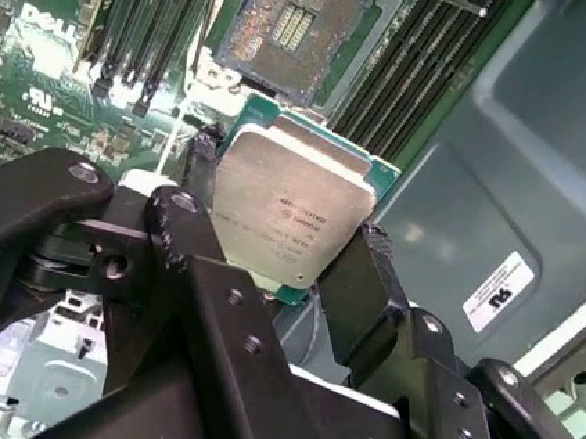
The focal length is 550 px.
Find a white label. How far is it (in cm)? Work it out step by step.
Position in the image: (513, 277)
Edge pixels: (470, 320), (525, 264)
Span in pixels = √((525 - 470)² + (320 - 264)²) = 78 px
Physical span ≈ 2.9 cm
Distance = focal length × physical span / span in pixels = 550 × 2.9 / 78 = 20.4 cm
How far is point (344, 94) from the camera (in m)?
0.269
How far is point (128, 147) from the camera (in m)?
0.285
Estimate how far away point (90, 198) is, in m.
0.100
